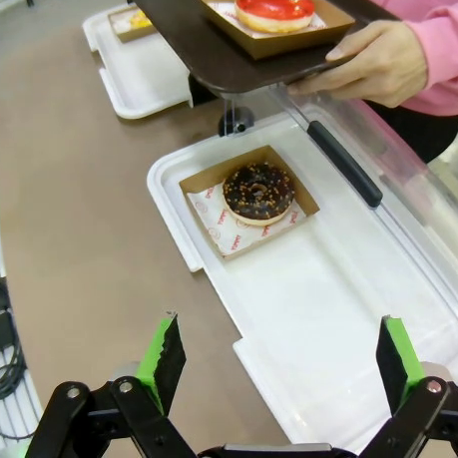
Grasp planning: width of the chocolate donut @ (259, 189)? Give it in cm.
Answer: ~9.2 cm
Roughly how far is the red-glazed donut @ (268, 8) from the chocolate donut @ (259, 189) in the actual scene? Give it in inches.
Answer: ~9.2 in
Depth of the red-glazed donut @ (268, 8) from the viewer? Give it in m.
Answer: ~0.307 m
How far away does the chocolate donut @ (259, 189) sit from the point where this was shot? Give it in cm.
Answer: ~47.7 cm
